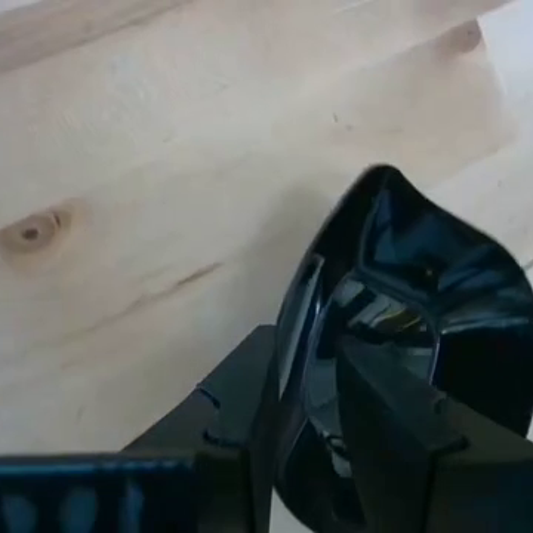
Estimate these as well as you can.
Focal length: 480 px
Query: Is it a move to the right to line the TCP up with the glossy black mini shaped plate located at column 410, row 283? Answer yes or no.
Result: yes
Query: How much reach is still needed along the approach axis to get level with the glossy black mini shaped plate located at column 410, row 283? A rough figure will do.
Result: It's 2 cm.
